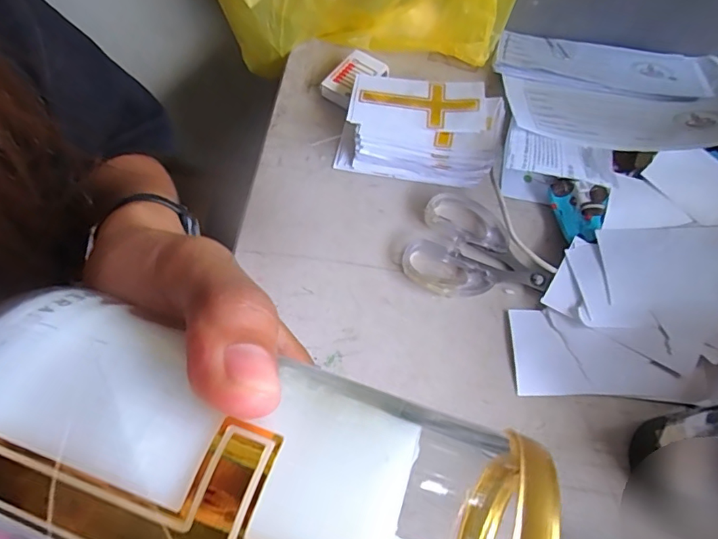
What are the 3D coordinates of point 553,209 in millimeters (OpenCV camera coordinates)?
(151, -46, 375)

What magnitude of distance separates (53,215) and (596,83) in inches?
17.09

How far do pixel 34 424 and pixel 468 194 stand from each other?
328 mm

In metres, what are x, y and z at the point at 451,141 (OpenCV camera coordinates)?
(0.071, -0.099, 0.373)

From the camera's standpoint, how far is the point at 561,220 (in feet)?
1.209

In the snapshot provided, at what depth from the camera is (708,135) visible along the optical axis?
0.370 metres

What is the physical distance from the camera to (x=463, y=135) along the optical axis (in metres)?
0.372

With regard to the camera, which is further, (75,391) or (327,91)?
(327,91)

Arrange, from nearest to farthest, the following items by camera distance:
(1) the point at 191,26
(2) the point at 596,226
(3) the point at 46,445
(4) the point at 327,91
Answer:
(3) the point at 46,445 → (2) the point at 596,226 → (4) the point at 327,91 → (1) the point at 191,26

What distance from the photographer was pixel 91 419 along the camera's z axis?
4.02 inches

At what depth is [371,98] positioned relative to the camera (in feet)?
1.280

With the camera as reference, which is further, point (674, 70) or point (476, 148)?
point (674, 70)

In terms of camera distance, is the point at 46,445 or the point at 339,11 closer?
the point at 46,445

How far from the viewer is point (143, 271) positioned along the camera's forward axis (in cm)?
13.7

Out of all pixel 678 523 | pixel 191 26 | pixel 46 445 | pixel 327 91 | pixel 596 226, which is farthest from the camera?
pixel 191 26

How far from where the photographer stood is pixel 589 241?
355 millimetres

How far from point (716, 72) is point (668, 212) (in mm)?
196

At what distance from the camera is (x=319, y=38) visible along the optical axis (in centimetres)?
45.5

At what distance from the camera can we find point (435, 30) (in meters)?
0.444

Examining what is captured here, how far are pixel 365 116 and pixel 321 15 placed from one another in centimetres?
12.3

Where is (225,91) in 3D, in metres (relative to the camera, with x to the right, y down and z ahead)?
(-0.189, -0.252, 0.685)

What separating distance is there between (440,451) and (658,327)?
272mm

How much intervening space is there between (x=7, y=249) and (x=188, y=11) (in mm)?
518
